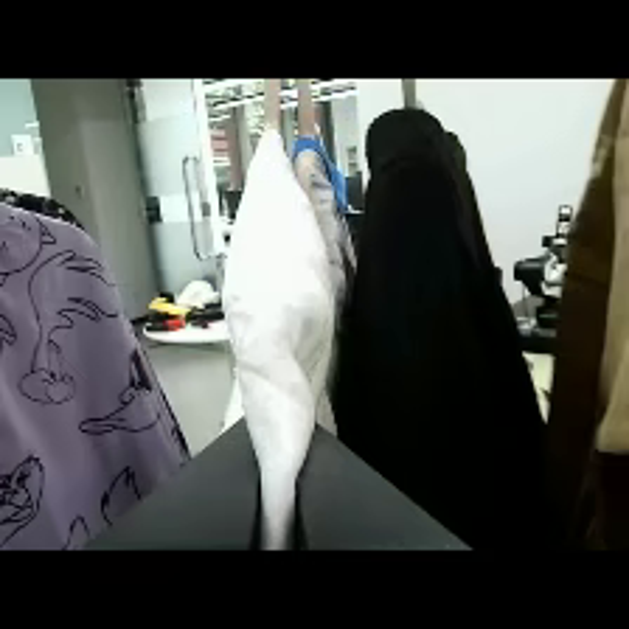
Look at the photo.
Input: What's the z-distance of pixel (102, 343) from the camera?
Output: 28.8 inches
